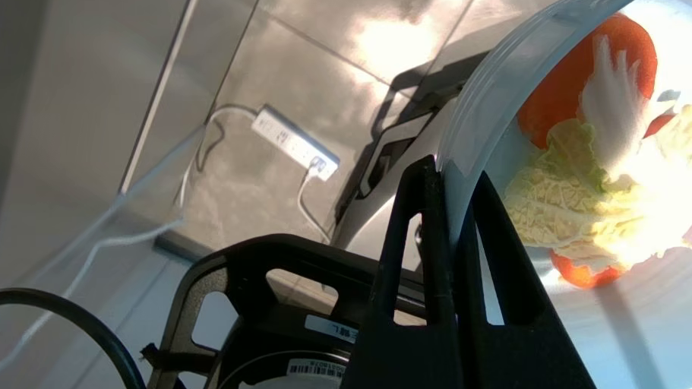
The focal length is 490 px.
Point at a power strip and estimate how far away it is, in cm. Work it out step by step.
Pixel: (273, 126)
Edges: (257, 115), (334, 171)
Size in pixels = sqrt((334 - 257)^2 + (171 - 115)^2) = 95 px
True size: about 20.9 cm
Distance from the camera = focal length * true size / size in pixels = 490 * 20.9 / 95 = 107.8 cm
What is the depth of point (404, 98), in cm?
107.3
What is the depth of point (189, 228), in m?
1.254
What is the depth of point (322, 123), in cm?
110.6
